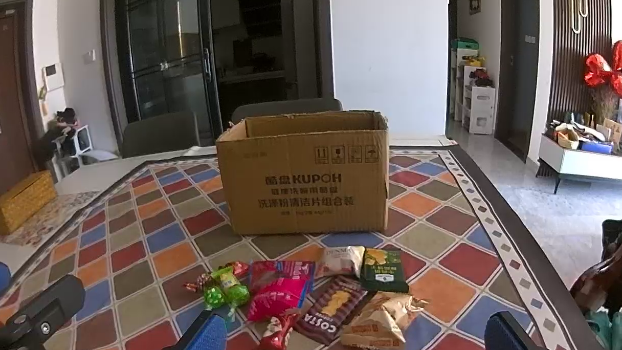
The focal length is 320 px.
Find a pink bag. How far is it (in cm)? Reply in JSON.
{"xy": [279, 287], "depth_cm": 31.2}
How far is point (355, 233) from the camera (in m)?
0.464
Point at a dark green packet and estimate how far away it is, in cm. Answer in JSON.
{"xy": [384, 269], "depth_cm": 36.7}
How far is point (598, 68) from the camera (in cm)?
178.1
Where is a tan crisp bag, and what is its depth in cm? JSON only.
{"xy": [379, 320], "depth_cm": 27.3}
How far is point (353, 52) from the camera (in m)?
1.449
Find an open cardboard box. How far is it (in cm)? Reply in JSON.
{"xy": [304, 174], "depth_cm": 41.0}
